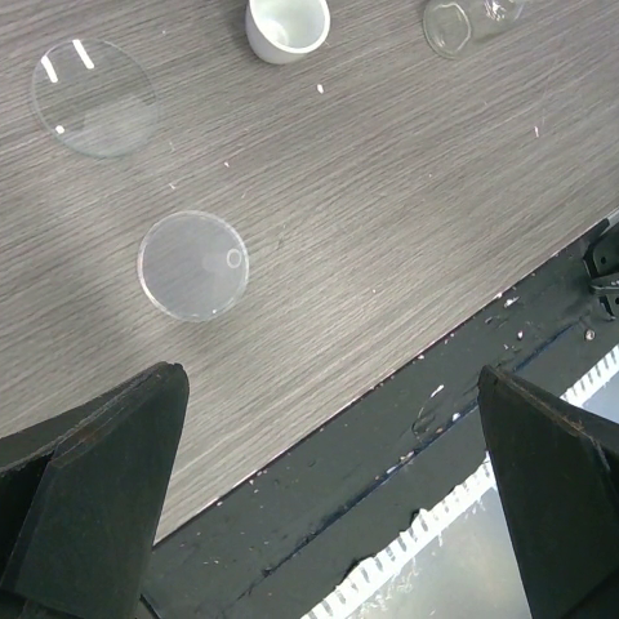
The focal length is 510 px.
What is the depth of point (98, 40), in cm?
26.7
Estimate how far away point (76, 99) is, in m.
0.263
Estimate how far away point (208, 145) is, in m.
0.294
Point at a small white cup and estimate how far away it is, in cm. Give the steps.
Position in the image: (285, 29)
Opposite edges: (246, 32), (328, 32)
Apparent size = 328 - 246 = 82 px
Real size ≈ 4.5 cm
Distance = focal length * real size / apparent size = 510 * 4.5 / 82 = 28.0 cm
